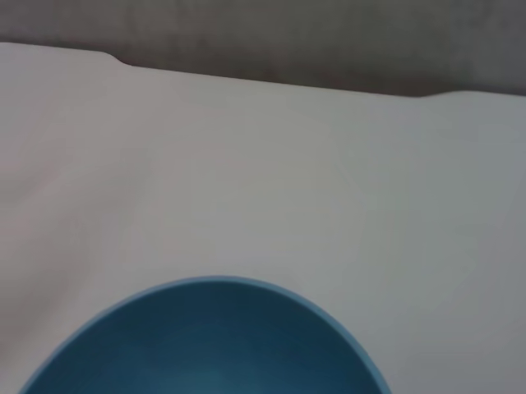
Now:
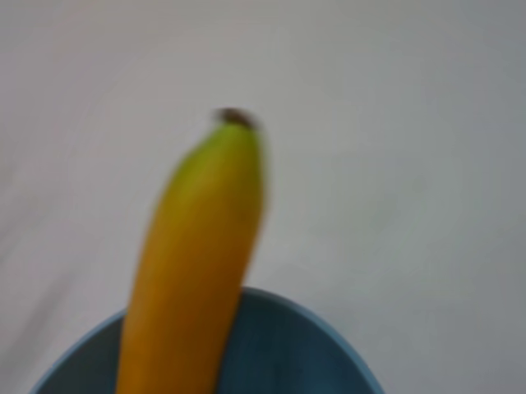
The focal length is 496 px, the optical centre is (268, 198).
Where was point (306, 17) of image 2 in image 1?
[139, 106]
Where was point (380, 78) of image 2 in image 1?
[193, 159]
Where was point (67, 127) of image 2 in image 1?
out of view
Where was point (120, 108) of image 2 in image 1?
out of view
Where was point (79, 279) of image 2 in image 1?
out of view
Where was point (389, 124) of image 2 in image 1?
[193, 196]
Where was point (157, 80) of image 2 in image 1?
out of view
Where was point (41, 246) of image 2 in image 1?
out of view
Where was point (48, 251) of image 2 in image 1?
out of view
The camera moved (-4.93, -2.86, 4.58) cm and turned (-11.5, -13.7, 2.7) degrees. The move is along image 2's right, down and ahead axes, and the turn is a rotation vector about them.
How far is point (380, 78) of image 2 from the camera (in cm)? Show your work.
Match in image 1: (193, 159)
Lens distortion: small
Without the rotation = (193, 159) rotated by (11.5, 13.7, -2.7) degrees = (308, 57)
Disparity in x = 308 - 380 = -72 px
Pixels from centre = 308 - 268 = 40 px
Depth = (focal length * move right - pixels from centre * move ahead) / disparity = (496 * (-4.93) - 40 * 4.58) / (-72) = (-2445.28 - 183.2) / (-72) = -2628.48 / (-72) = 36.5 cm
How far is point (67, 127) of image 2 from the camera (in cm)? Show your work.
Match in image 1: out of view, so can't triangulate
Estimated depth ≈ 42.7 cm
